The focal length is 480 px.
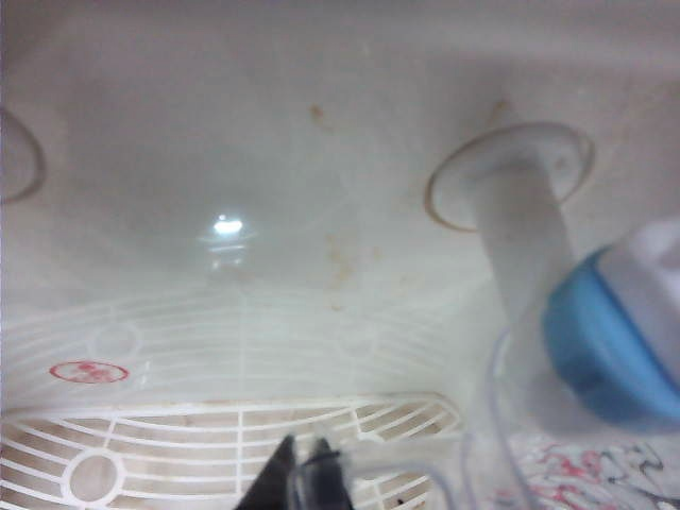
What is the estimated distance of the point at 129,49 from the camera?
0.223 feet

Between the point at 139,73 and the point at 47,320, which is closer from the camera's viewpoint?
the point at 139,73

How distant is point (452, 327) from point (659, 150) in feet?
0.310

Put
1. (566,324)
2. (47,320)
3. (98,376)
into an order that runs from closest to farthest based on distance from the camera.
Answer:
(566,324) → (47,320) → (98,376)

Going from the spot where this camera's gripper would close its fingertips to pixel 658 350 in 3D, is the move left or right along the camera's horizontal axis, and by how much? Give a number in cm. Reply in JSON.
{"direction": "right", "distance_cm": 4.6}

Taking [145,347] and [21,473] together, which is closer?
[145,347]

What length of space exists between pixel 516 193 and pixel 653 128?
2.8 centimetres

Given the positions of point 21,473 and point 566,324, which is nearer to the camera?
point 566,324

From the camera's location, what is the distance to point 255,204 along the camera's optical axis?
0.101 metres

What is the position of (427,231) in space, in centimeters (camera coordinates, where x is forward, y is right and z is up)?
(11.7, 1.9, 0.6)

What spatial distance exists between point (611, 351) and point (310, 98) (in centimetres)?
5.7

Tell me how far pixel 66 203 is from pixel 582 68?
9.7 cm

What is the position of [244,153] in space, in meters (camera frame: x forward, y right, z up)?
(0.087, -0.019, 0.019)

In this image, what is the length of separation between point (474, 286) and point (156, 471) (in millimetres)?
167

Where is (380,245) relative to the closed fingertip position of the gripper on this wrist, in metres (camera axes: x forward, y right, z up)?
(0.026, 0.017, 0.041)

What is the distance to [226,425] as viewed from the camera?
0.231m

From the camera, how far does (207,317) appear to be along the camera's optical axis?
14.8 centimetres

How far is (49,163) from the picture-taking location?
8.5 centimetres

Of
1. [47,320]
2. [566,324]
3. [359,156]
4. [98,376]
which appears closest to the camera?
[566,324]

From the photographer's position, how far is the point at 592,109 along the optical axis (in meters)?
0.087

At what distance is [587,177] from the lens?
10.4cm

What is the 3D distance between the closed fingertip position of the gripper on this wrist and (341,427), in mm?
152

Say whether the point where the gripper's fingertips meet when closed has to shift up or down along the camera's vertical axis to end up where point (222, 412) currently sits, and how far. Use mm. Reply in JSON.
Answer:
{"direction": "down", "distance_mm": 37}

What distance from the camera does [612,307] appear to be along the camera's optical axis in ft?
0.201

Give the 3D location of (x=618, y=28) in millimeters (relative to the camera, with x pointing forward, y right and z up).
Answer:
(74, 41, 35)

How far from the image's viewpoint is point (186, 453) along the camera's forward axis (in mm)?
222
